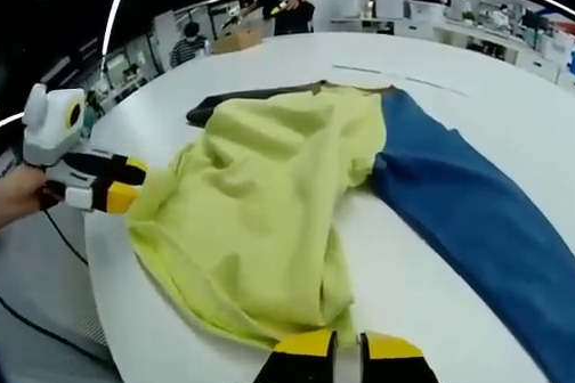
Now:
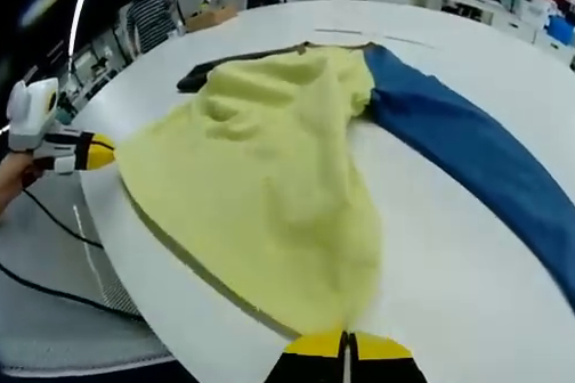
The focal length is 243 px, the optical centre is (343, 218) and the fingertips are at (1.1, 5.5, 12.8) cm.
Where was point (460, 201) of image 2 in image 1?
[460, 298]
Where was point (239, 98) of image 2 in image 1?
[238, 143]
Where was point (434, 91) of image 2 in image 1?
[453, 154]
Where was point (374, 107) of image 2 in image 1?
[377, 178]
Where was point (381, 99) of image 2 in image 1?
[386, 167]
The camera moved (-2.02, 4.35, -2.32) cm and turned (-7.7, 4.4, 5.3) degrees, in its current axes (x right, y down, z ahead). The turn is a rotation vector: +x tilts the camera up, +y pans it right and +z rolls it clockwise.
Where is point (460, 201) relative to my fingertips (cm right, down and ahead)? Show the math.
In image 1: (460, 298)
Lens distortion: too large to triangulate
Depth ≈ 17.0 cm
Right of the camera ≈ 8.9 cm
Down from the camera ≈ -1.4 cm
Offset = (right, down, depth) − fingertips = (8.9, -1.4, 17.0) − (1.1, 5.5, 12.8) = (7.8, -6.9, 4.2) cm
Between the fingers? no
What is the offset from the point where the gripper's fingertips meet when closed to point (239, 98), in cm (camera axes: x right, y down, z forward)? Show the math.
In image 1: (238, 143)
Lens distortion: too large to triangulate
Depth ≈ 24.3 cm
Right of the camera ≈ -12.4 cm
Down from the camera ≈ -14.3 cm
Offset = (right, down, depth) − fingertips = (-12.4, -14.3, 24.3) − (1.1, 5.5, 12.8) = (-13.5, -19.8, 11.5) cm
Between the fingers? no
